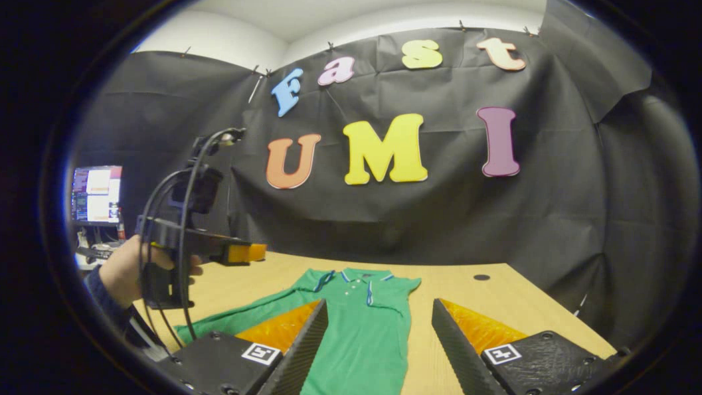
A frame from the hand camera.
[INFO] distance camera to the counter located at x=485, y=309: 35.3 centimetres
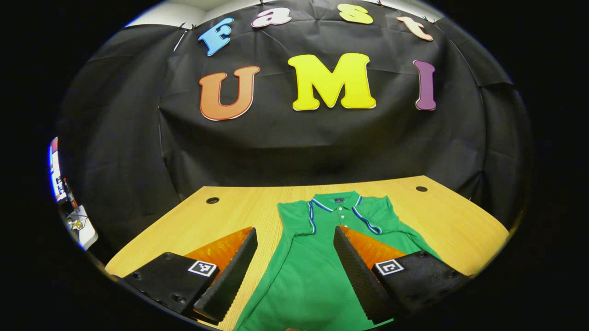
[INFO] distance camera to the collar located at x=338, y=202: 43.5 centimetres
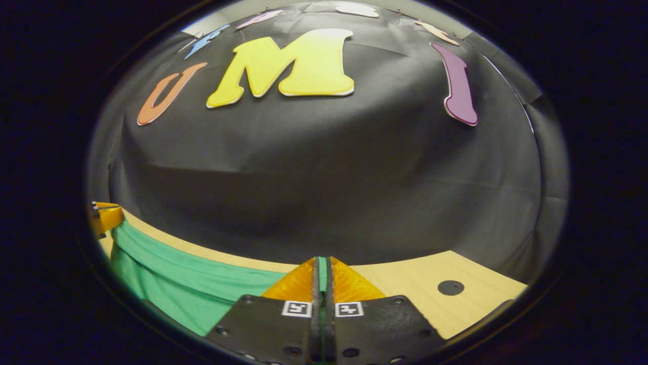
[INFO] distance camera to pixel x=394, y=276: 23.9 centimetres
